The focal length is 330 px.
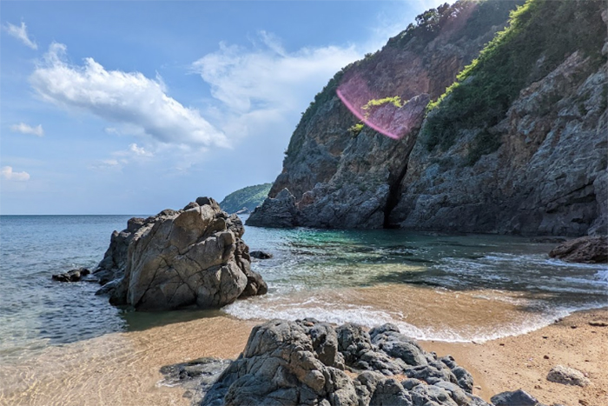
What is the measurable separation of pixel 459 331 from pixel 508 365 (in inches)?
65.6

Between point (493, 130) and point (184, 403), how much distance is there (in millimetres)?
39916

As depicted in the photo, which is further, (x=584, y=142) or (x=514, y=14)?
(x=514, y=14)

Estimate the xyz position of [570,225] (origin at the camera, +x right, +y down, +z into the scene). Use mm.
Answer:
(21727, 1843, 27141)

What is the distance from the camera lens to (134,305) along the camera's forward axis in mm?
10195

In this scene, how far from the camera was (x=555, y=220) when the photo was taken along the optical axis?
28.4 m

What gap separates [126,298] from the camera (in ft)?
36.0

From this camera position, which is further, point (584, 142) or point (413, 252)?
point (584, 142)

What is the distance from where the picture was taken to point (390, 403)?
4.07m

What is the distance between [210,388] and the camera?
5059mm

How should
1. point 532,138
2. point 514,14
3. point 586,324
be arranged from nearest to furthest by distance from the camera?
point 586,324
point 532,138
point 514,14

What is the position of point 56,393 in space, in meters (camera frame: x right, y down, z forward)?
(-3.98, 3.06, 5.36)

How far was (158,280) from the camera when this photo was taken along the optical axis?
10547 mm

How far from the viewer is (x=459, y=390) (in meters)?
4.42

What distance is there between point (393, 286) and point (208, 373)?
820 cm

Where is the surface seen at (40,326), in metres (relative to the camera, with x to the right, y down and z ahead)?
(-6.86, 3.21, 8.66)

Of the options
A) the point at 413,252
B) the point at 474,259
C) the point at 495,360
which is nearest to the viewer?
the point at 495,360

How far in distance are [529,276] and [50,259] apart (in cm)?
2706

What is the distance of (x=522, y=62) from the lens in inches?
1405

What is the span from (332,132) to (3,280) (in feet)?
219

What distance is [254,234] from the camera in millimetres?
42594

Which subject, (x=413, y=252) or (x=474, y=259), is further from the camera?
(x=413, y=252)

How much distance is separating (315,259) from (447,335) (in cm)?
1254
